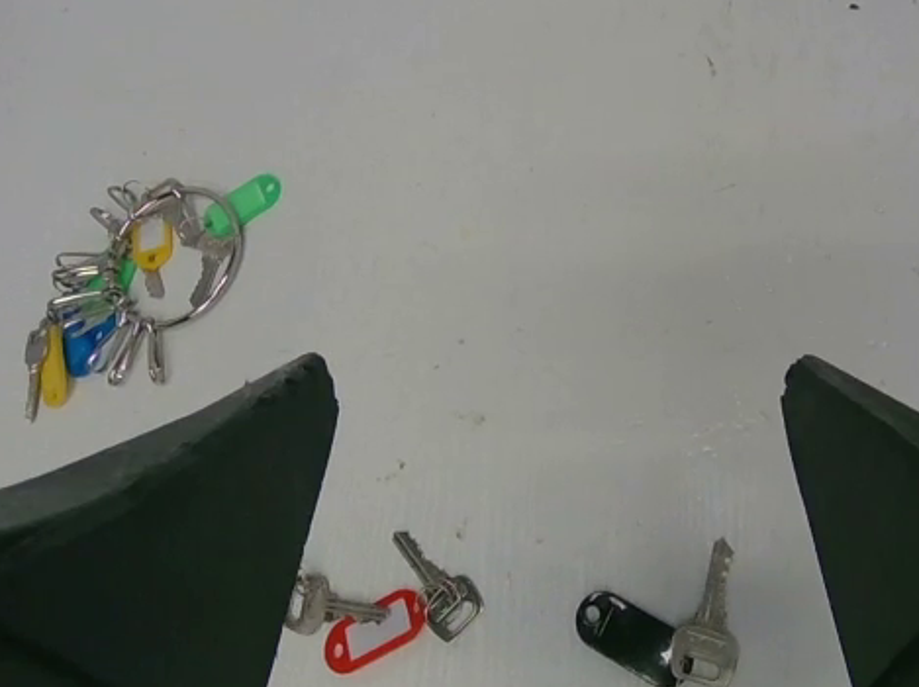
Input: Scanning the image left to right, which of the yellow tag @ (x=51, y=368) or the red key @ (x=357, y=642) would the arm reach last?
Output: the red key
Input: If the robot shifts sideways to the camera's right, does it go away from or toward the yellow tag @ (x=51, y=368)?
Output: away from
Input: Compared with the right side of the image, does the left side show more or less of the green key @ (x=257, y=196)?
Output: more
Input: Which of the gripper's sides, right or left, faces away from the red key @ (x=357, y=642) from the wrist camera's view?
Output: right
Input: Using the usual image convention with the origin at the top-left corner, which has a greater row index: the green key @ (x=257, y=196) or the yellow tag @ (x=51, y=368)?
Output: the yellow tag
